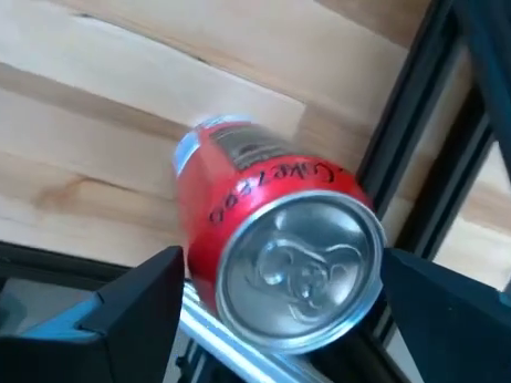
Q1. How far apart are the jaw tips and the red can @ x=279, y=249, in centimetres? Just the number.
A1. 1.0

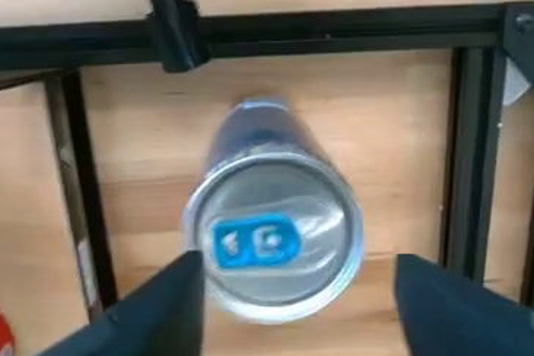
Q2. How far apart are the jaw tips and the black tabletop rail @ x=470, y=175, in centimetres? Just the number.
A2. 17.9

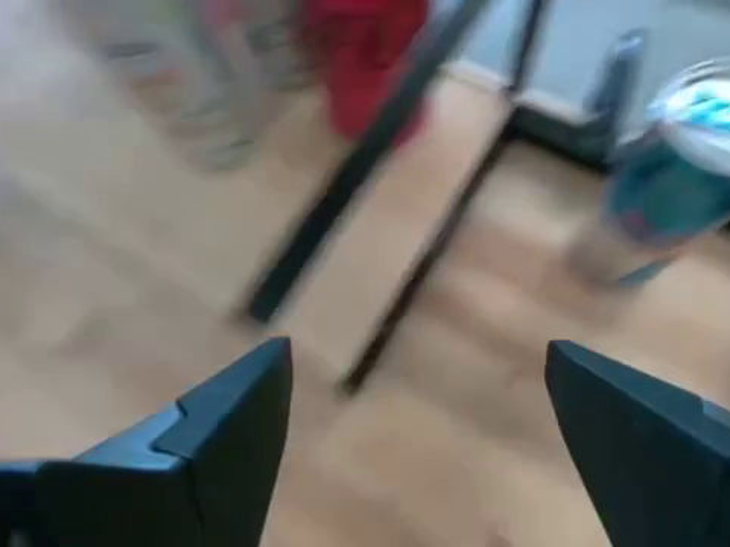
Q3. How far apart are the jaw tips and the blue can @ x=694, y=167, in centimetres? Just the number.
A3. 14.5

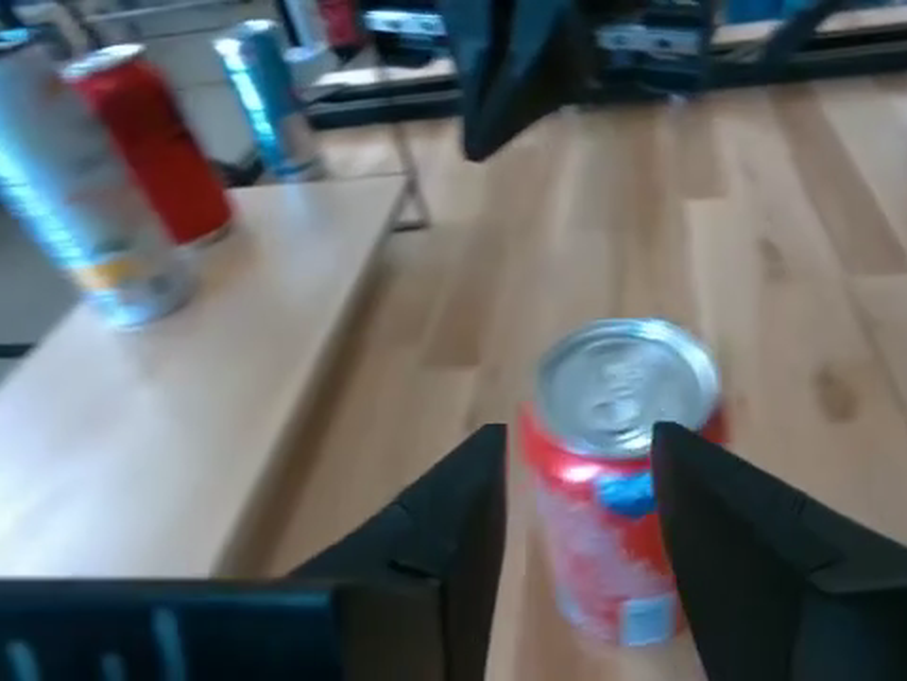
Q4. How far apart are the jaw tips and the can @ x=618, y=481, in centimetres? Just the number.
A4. 5.9

